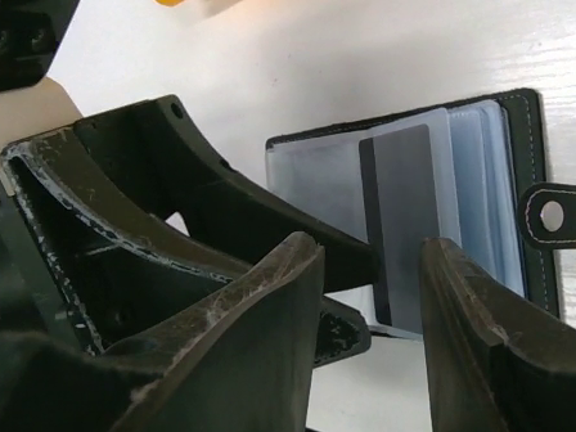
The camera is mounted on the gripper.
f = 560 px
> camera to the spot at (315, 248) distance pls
13.9 cm
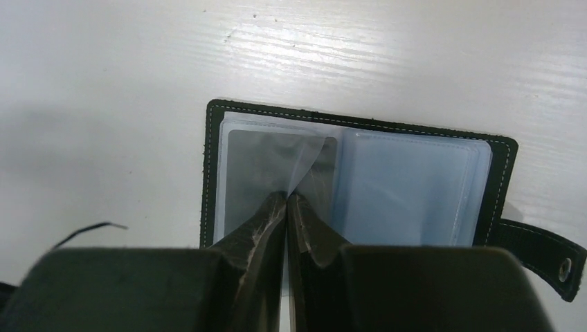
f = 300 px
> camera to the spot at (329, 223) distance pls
15.6 cm
